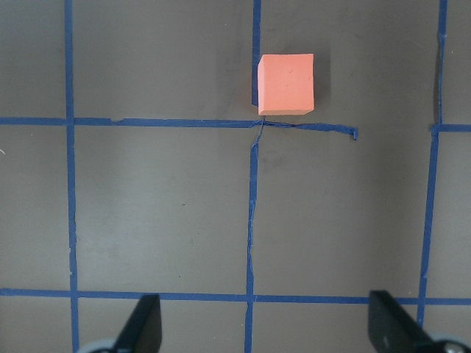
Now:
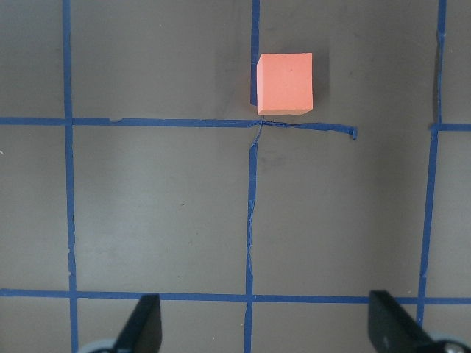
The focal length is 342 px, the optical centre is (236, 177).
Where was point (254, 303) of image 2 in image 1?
[254, 303]
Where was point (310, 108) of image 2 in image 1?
[311, 109]
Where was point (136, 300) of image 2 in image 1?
[136, 300]
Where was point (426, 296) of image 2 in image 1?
[426, 296]
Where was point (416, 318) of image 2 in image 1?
[417, 319]
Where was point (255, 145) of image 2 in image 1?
[256, 145]
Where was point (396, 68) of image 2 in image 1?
[397, 69]
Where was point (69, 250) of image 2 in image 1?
[70, 249]
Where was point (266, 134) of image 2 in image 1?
[267, 135]
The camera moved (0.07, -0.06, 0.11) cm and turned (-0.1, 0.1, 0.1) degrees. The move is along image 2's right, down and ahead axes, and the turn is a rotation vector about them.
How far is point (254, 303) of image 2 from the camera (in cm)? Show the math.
In image 1: (254, 303)
Lens distortion: small
Without the rotation = (254, 303) rotated by (0.1, -0.1, -0.1) degrees = (254, 302)
Shift in y = 302 - 303 = -1 px, too small to triangulate
Estimated depth ≈ 47.5 cm
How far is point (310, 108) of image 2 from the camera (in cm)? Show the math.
In image 1: (311, 109)
Lens distortion: small
Without the rotation = (311, 109) rotated by (0.1, -0.1, -0.1) degrees = (310, 108)
Shift in x = 310 - 310 = 0 px, too small to triangulate
Estimated depth ≈ 38.7 cm
